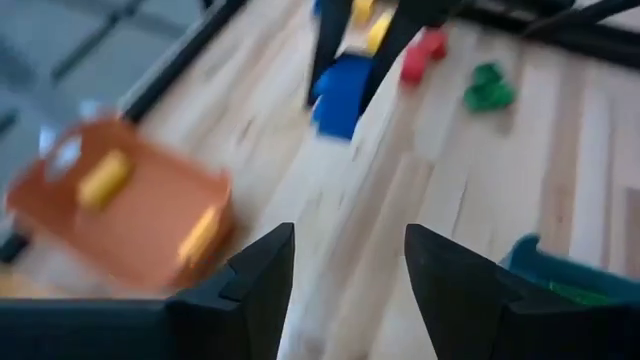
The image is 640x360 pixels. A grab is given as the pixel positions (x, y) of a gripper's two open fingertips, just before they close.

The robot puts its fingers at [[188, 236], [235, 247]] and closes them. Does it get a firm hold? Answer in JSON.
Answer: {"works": true}

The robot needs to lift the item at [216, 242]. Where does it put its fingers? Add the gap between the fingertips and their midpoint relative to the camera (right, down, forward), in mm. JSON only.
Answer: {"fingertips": [[179, 250], [233, 243]], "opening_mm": 55, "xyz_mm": [-118, 65, 329]}

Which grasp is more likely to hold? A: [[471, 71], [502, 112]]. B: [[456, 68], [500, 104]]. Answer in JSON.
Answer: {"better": "A", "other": "finger_hits_object"}

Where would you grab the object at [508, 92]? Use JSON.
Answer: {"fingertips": [[464, 82], [516, 107]]}

